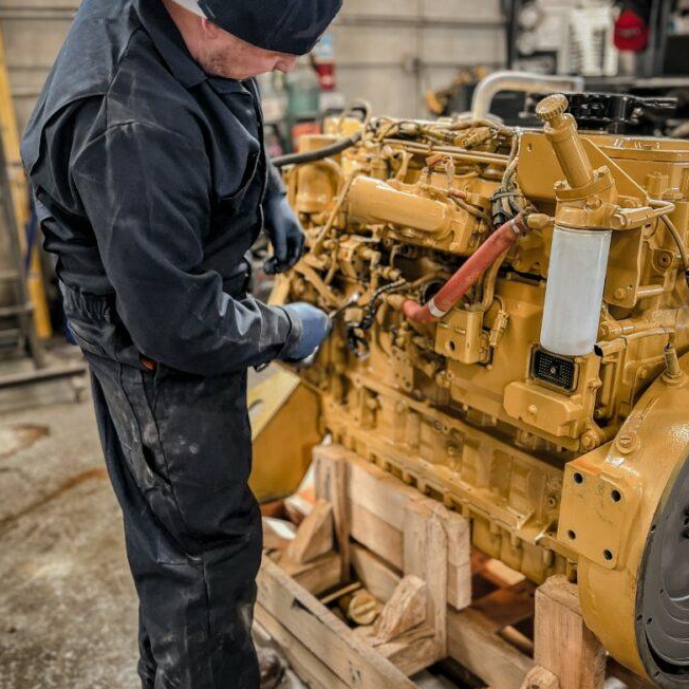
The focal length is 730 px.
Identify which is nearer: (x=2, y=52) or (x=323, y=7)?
(x=323, y=7)

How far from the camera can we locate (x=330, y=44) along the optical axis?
680 cm

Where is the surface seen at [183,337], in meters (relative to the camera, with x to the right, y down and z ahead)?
(-0.30, -0.01, 1.37)

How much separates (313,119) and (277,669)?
5.31 m

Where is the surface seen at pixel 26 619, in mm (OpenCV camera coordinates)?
(-1082, 938, 2536)

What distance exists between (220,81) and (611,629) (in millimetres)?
1362

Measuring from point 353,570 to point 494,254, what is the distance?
4.36 feet

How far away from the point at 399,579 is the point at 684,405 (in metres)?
1.09

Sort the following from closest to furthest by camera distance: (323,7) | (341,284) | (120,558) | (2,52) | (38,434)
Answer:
(323,7), (341,284), (120,558), (38,434), (2,52)

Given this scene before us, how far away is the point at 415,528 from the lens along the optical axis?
6.79 ft

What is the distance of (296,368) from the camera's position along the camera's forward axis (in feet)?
8.58

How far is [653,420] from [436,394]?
0.73m

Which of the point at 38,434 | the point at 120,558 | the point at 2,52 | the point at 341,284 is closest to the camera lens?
the point at 341,284

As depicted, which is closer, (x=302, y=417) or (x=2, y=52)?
(x=302, y=417)

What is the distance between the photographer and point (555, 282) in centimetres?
140

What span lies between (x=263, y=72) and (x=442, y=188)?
57 centimetres

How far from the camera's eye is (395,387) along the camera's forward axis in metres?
2.25

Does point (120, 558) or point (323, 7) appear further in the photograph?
point (120, 558)

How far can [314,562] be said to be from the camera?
94.8 inches

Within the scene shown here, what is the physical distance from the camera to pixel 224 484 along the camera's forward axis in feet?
5.36

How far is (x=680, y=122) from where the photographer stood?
6013 mm

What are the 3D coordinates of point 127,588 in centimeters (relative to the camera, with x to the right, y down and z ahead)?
(-79, 88, 268)

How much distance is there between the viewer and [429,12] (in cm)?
766
